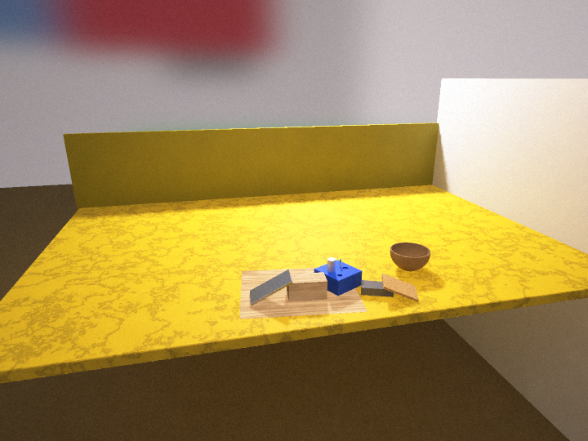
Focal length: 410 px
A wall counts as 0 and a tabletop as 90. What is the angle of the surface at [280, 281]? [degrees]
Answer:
62
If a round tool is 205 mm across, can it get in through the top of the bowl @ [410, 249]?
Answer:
No.
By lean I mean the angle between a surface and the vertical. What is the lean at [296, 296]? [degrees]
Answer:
0
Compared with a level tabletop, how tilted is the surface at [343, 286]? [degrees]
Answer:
90
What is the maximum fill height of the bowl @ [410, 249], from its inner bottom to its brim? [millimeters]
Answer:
58
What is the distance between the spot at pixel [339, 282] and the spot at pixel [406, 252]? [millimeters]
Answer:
322
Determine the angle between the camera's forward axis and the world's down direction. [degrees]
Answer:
71
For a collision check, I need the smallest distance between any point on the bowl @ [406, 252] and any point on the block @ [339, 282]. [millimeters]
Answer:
138
